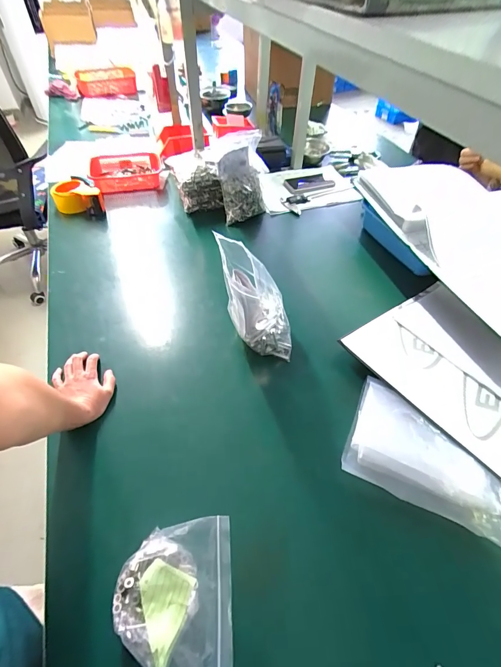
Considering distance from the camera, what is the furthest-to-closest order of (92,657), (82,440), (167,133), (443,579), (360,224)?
(167,133), (360,224), (82,440), (443,579), (92,657)

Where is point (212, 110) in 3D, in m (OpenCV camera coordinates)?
(-0.167, -0.990, 1.509)

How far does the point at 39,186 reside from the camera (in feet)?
5.464

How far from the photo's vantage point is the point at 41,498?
121.7 cm

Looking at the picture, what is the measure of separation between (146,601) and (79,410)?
0.258m

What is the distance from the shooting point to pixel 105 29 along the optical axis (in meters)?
1.817

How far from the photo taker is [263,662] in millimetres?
430

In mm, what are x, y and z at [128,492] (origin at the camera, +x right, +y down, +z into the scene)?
(-184, 240, 512)

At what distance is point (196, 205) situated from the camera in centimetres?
96.1

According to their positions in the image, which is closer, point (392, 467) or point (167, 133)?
point (392, 467)

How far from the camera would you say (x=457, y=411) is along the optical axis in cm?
55.7

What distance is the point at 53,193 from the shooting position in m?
0.937

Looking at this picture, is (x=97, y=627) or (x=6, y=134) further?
(x=6, y=134)

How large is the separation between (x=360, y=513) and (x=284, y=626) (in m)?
0.177

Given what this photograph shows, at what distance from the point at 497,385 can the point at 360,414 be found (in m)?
0.273

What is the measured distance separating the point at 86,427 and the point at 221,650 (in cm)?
35.7

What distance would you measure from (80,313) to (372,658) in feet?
2.417

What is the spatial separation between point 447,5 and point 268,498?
0.633m

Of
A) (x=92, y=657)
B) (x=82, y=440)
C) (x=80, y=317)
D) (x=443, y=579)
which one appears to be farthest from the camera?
(x=80, y=317)

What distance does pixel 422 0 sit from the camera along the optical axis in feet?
1.078

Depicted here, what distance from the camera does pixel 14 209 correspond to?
150.0 cm

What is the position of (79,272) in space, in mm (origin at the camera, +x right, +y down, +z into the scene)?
(-402, -143, 798)

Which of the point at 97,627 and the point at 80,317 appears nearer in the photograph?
the point at 97,627
